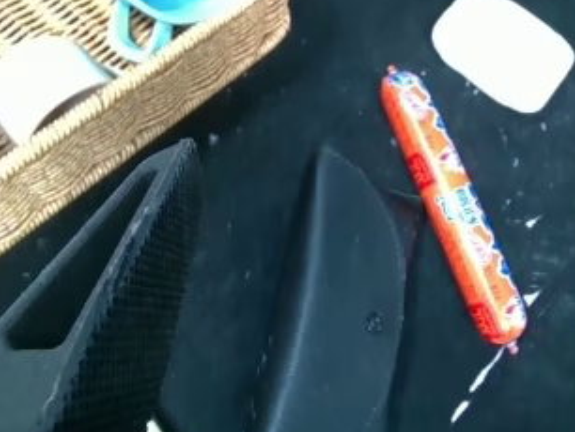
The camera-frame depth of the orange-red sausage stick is 0.341 m.
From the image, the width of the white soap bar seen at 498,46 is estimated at 0.087 m.
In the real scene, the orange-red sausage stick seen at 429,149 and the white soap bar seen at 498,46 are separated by 0.102 m, point to point.
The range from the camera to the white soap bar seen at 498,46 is 0.396 m.
